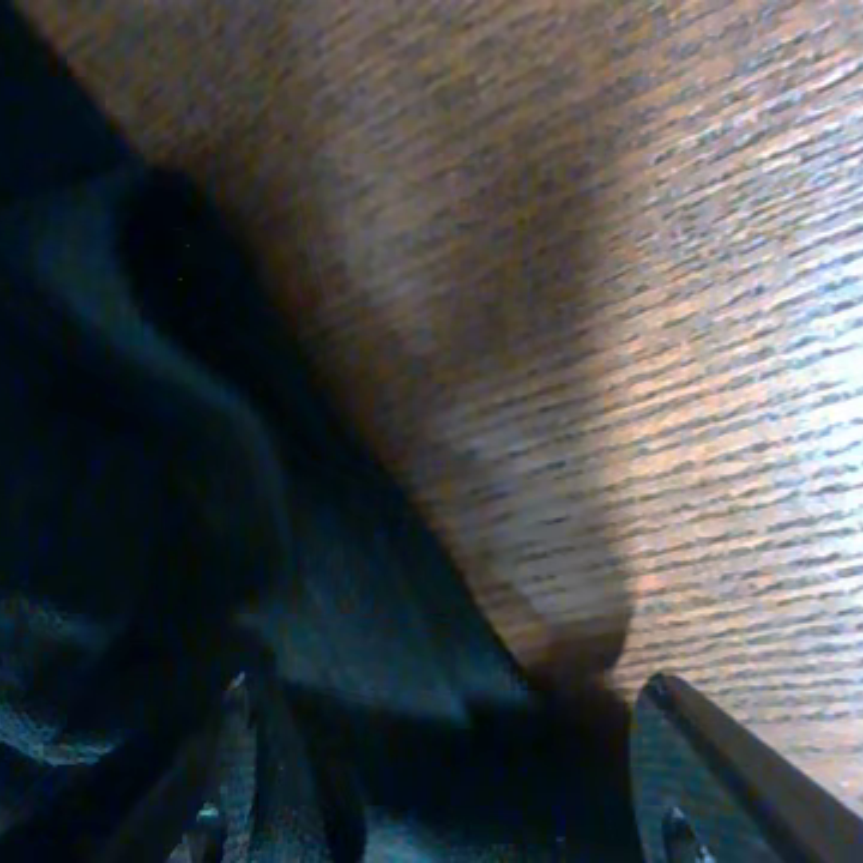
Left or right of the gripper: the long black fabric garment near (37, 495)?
left
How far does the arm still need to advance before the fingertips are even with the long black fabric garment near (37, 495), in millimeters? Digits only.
16
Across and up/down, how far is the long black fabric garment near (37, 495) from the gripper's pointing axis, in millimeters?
left by 53, up by 22
